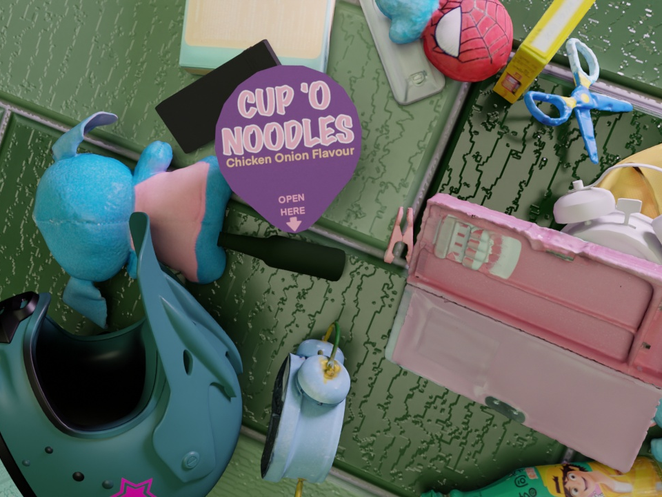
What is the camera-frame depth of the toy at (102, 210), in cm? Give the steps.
Opposite edges: (104, 112), (104, 328)
Actual size across the line of sight ≈ 21.4 cm
Size in the image = 328 - 112 = 216 px
Focal length ≈ 630 px
Distance = focal length · actual size / size in the image = 630 · 21.4 / 216 = 62.4 cm
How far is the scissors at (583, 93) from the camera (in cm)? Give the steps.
Opposite edges: (524, 96), (597, 153)
Actual size across the line of sight ≈ 8.3 cm
Size in the image = √((597 - 524)² + (153 - 96)²) = 93 px
Distance = focal length · actual size / size in the image = 630 · 8.3 / 93 = 56.2 cm
